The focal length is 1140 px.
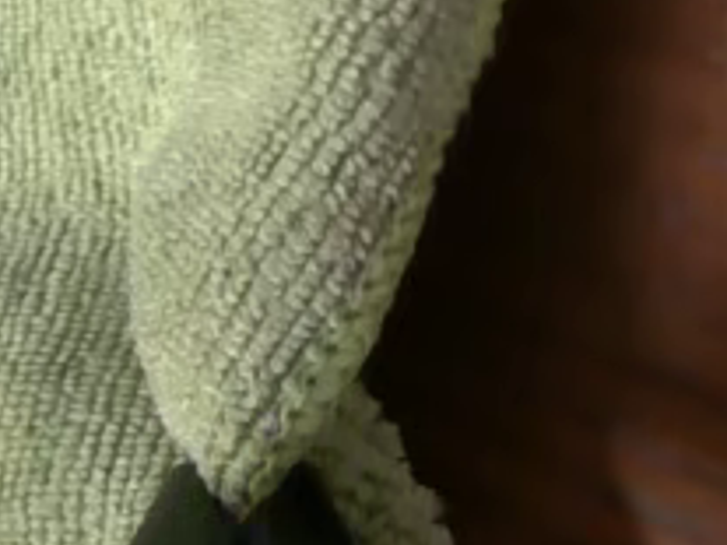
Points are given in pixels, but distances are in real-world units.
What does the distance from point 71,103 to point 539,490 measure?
0.219ft

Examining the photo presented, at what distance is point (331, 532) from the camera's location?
0.266ft

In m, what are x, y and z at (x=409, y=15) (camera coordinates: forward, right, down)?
(0.104, 0.004, -0.024)

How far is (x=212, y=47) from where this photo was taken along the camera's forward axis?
11.6 centimetres

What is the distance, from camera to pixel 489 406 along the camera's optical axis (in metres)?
0.118

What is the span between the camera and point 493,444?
0.117m

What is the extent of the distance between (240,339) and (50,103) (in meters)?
0.050

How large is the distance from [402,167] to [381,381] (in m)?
0.029

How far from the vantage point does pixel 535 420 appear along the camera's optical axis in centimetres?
11.6

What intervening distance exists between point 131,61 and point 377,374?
0.146 ft

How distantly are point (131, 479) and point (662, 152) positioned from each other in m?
0.064

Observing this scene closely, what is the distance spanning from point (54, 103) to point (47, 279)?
2.1 cm

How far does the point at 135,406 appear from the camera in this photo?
12.4 centimetres

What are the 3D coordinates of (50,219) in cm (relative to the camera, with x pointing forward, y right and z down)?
(13.1, -3.7, -0.6)

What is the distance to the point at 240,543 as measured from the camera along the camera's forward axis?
8.3cm

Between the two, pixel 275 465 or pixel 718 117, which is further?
pixel 718 117

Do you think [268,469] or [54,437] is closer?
[268,469]

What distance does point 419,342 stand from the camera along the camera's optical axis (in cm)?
12.1

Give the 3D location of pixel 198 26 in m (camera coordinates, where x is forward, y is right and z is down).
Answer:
(0.118, -0.018, -0.026)

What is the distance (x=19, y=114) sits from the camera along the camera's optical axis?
13.3 cm

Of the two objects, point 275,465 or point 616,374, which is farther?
point 616,374
